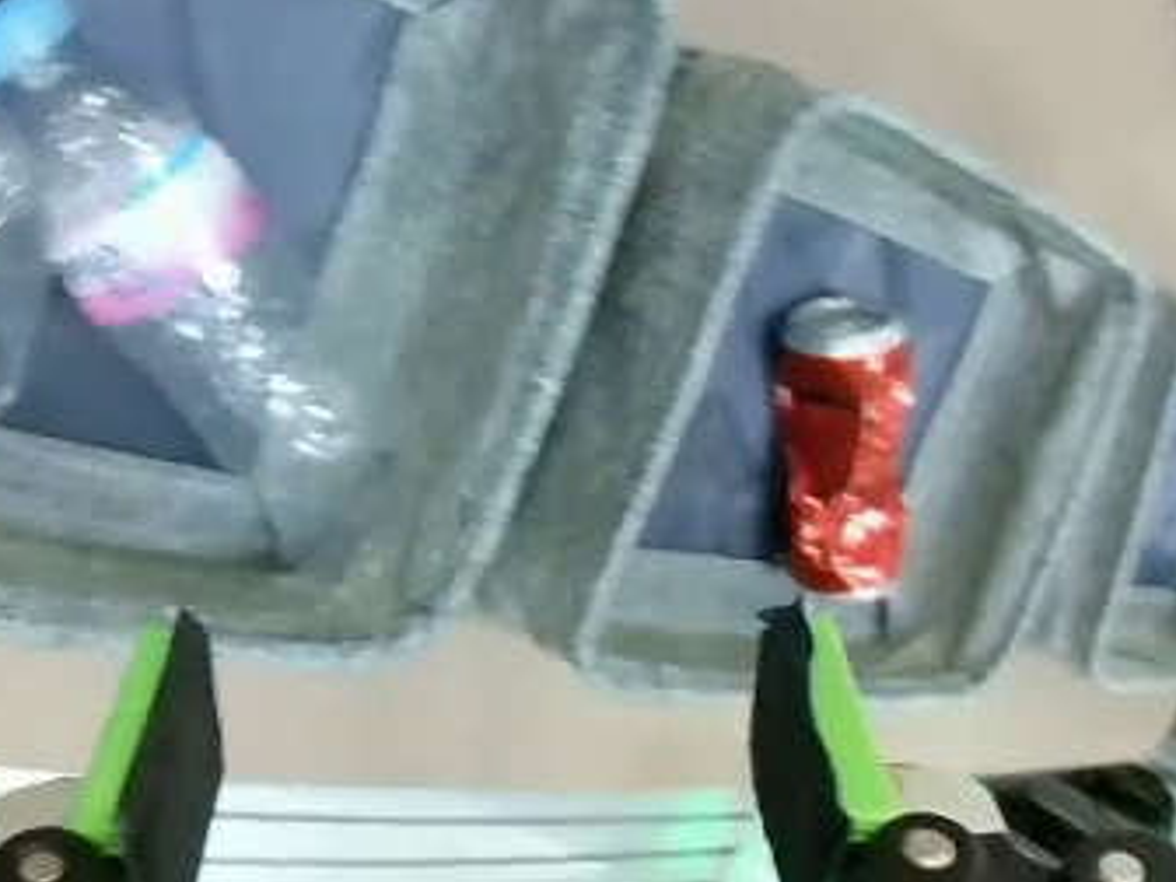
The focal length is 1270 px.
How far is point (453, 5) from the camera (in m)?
0.393
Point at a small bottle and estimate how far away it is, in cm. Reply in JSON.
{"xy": [162, 253], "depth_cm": 32.8}
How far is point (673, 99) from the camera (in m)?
0.424
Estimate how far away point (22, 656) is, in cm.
40.0
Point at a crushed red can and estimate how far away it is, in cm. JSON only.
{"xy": [845, 393], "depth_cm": 48.9}
